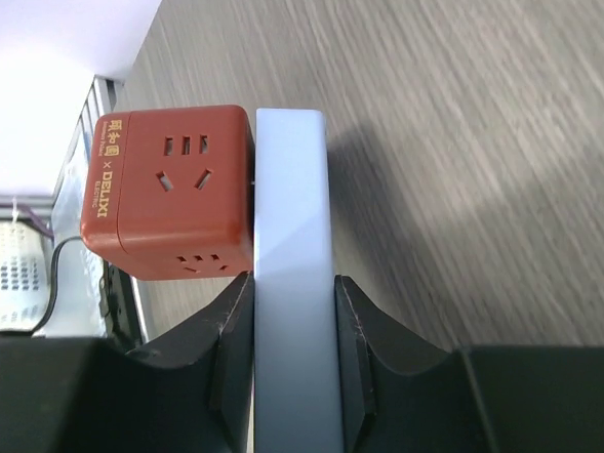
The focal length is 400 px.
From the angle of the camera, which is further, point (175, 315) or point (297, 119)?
point (175, 315)

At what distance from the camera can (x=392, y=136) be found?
159mm

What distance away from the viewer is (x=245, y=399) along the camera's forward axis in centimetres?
10.2

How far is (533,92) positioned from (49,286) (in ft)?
2.33

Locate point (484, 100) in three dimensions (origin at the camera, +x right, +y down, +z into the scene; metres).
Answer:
(0.060, -0.041, 0.131)

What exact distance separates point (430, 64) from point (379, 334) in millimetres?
106

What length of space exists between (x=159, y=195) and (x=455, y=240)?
0.340ft

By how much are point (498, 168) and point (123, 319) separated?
1.191ft

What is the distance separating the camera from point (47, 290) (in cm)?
63.2

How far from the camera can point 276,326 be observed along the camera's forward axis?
0.12 meters

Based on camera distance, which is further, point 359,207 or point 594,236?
point 359,207

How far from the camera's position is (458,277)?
13.9 cm

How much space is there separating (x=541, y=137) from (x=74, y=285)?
0.57m

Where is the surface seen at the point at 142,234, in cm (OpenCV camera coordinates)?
(-5.3, 0.3, 13.3)

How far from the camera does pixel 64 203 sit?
0.56 m

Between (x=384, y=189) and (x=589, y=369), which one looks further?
(x=384, y=189)

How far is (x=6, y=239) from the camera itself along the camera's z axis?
627mm

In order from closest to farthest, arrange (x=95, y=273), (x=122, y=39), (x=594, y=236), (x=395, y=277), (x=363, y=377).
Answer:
(x=363, y=377) → (x=594, y=236) → (x=395, y=277) → (x=122, y=39) → (x=95, y=273)

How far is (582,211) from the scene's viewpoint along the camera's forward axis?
4.36 inches

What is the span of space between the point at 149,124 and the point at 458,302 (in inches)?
5.06

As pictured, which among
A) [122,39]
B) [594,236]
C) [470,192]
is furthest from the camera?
[122,39]

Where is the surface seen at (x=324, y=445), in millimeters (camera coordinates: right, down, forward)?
(6, 62, 111)

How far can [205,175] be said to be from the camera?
0.463ft
